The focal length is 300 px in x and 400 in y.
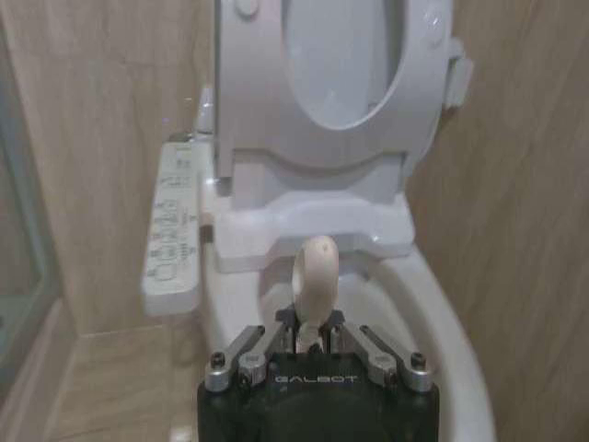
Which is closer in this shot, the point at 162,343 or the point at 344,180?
the point at 344,180

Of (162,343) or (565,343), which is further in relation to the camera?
(162,343)

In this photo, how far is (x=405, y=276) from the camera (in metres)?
0.541

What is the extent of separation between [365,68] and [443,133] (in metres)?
0.403

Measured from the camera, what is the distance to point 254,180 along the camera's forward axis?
0.499m

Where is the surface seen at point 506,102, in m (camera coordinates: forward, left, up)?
(0.647, -0.466, 0.202)

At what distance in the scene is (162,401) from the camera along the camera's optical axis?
0.805m

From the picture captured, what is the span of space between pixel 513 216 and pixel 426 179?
265 millimetres

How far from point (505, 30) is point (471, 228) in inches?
13.51

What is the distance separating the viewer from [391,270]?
0.550 metres

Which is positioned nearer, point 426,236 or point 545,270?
point 545,270

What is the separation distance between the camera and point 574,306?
0.528 m

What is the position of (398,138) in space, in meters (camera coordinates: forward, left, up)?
(0.521, -0.180, 0.114)

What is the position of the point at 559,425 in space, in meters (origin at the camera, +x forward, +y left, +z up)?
(0.551, -0.496, -0.283)

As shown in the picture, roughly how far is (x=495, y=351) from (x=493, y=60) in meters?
0.504

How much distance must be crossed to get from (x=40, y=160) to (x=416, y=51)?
2.317 ft

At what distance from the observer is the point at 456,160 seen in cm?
77.7

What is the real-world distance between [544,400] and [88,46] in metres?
1.012

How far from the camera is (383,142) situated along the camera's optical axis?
1.702 feet

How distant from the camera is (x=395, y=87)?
0.470 metres

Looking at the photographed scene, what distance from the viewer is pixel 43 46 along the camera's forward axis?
1.742 ft
